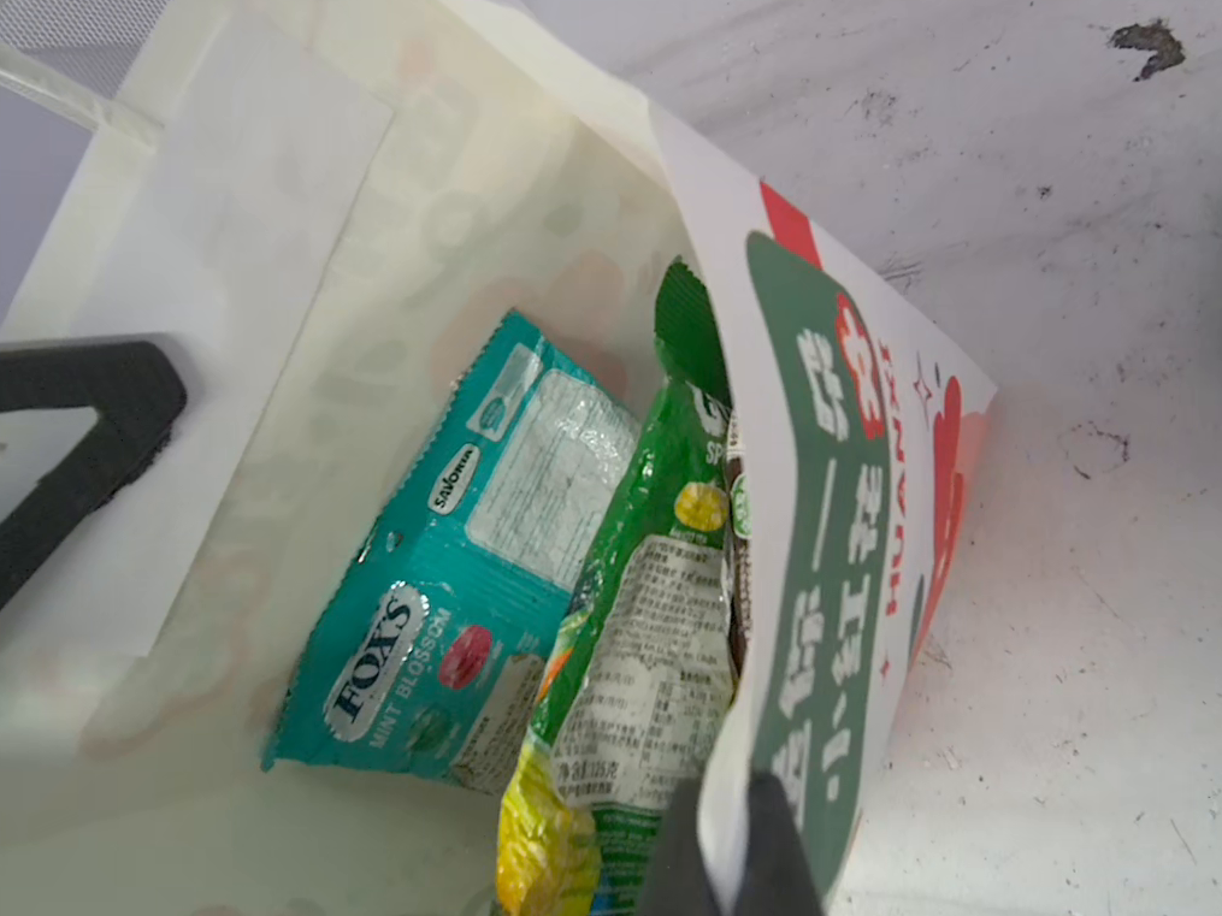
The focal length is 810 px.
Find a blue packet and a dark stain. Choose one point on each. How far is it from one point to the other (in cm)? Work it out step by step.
Blue packet: at (415, 680), depth ≈ 23.7 cm
Dark stain: at (1138, 37), depth ≈ 35.5 cm
Offset across the image ≈ 34.9 cm
Depth offset = 35.5 − 23.7 = 11.8 cm
Distance = √(offset across the image² + depth offset²) = √(34.9² + 11.8²) = 36.8 cm
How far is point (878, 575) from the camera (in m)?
0.12
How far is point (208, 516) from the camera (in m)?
0.19
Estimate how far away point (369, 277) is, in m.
0.20
